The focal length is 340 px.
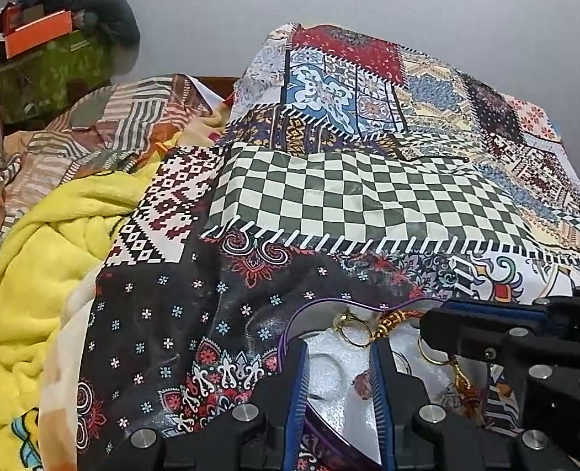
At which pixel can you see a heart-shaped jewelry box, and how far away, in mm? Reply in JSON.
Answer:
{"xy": [341, 452], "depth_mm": 104}

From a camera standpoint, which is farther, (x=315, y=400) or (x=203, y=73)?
(x=203, y=73)

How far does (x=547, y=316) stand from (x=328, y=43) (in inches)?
25.00

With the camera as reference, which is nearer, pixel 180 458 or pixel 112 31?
pixel 180 458

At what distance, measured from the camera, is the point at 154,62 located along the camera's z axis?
137.0cm

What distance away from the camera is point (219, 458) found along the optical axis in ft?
0.203

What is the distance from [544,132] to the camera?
622 millimetres

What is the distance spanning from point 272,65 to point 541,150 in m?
0.594

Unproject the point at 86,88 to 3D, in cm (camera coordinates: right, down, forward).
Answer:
(-68.1, -48.5, 88.9)

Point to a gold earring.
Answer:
[432,353]

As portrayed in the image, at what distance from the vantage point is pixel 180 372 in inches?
6.58

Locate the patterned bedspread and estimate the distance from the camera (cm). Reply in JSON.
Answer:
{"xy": [357, 196], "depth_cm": 25.3}

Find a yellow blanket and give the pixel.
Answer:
(37, 295)

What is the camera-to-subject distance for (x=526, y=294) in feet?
0.634

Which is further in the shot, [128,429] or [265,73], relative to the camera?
[265,73]

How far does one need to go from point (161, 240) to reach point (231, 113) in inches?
14.55

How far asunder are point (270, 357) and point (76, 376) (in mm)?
129

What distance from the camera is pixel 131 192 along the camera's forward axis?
33.0 centimetres

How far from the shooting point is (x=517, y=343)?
84mm

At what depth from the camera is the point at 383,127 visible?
52.4 cm

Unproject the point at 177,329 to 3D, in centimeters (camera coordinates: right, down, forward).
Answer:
(-6.4, 5.1, 17.8)
